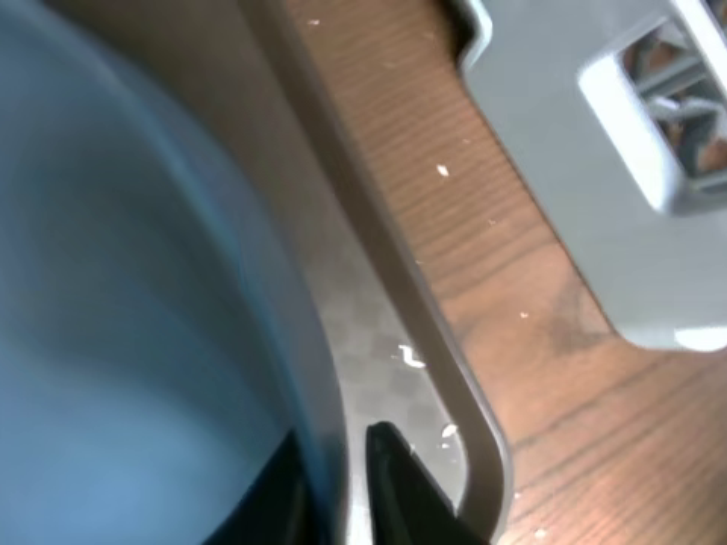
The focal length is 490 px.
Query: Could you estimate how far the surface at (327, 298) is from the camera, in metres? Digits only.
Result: 0.213
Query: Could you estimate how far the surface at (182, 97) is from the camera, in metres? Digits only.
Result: 0.204
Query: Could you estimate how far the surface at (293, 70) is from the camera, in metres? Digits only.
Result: 0.216
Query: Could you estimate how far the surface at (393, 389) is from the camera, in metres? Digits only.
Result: 0.218
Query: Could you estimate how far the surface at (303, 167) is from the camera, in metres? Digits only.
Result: 0.214
